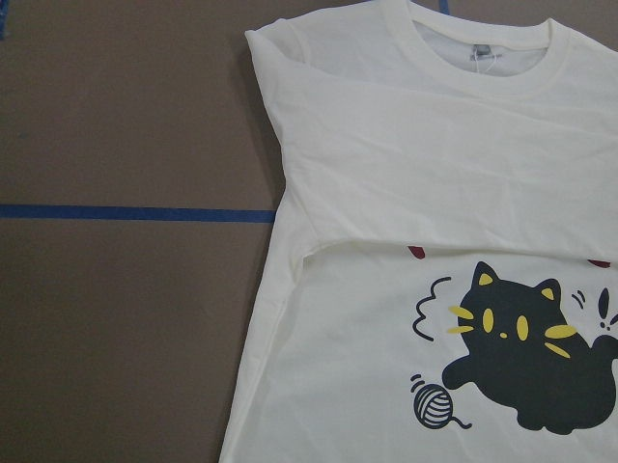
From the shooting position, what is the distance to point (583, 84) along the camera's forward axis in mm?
448

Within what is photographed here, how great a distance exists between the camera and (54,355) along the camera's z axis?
0.298m

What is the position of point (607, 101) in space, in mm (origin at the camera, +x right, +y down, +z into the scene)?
(299, -133, 447)

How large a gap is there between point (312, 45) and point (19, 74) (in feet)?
0.789

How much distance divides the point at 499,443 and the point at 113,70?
41.7 centimetres

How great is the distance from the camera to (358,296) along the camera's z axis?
339 mm

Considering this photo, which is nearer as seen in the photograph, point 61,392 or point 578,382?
point 61,392

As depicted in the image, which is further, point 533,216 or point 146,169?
point 533,216

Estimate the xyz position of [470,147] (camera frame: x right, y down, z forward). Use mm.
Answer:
(143, -77, 399)

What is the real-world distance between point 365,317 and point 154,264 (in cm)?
16.0

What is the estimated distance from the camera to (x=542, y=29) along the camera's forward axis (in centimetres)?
46.3

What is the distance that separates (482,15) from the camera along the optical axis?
45.5 cm

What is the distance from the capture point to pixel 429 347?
1.118 feet

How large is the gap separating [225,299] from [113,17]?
10.22 inches

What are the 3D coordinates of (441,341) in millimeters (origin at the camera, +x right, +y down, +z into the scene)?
(101, 83, 343)

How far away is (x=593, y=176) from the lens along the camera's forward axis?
415 millimetres

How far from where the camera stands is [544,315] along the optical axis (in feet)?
1.190

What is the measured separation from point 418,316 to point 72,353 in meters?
0.247

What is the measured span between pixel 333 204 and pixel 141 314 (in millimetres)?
165

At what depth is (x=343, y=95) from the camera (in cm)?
38.9

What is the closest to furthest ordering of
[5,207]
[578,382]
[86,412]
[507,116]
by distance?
[86,412] → [5,207] → [578,382] → [507,116]

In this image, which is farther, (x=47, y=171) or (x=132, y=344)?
(x=47, y=171)

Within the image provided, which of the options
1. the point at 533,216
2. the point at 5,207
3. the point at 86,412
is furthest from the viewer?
the point at 533,216
